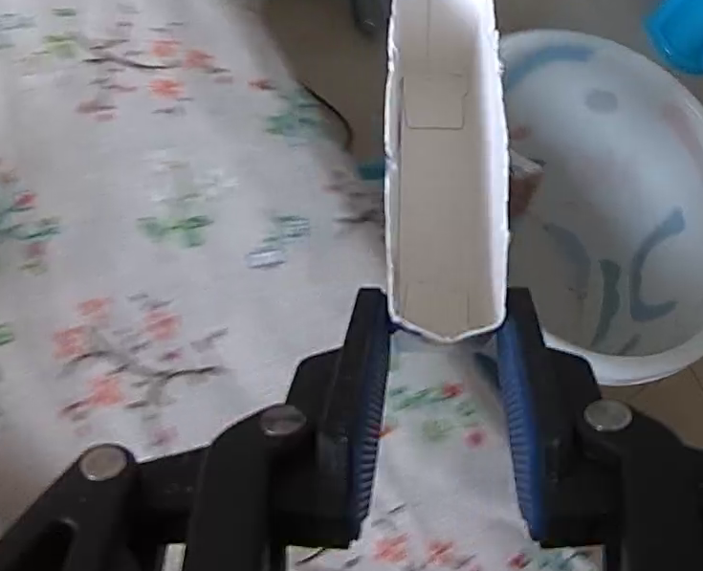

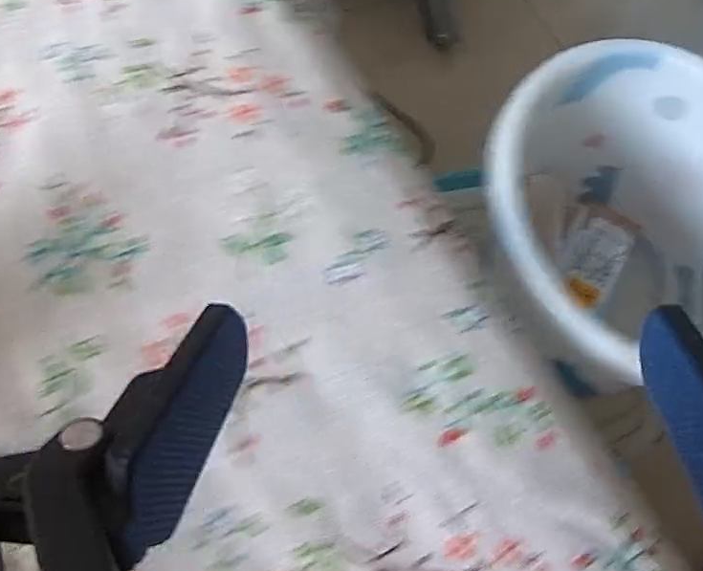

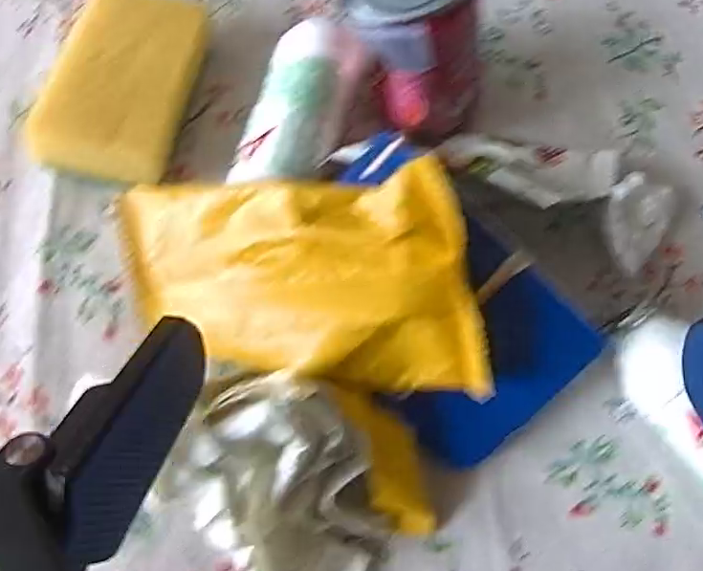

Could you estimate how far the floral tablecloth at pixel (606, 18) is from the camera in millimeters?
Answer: 270 millimeters
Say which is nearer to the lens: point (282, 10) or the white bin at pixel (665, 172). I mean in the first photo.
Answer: the white bin at pixel (665, 172)
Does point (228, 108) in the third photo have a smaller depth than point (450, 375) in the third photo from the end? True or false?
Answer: false
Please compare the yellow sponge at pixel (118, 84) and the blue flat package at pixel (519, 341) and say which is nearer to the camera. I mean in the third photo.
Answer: the blue flat package
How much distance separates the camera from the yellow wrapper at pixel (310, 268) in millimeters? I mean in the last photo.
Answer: 168 millimeters
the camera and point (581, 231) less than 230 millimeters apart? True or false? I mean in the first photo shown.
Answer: false
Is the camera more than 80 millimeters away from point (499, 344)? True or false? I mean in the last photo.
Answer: true
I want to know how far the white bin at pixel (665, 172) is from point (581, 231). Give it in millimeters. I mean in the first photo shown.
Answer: 99 millimeters
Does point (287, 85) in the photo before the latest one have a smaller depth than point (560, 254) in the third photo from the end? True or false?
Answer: true
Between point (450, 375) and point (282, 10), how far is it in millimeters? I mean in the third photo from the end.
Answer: 560 millimeters
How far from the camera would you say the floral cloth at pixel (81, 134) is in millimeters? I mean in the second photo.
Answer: 220 millimeters
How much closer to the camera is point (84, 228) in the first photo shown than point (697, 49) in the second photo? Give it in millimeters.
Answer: 502 millimeters
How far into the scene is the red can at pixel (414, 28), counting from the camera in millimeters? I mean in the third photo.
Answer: 174 millimeters
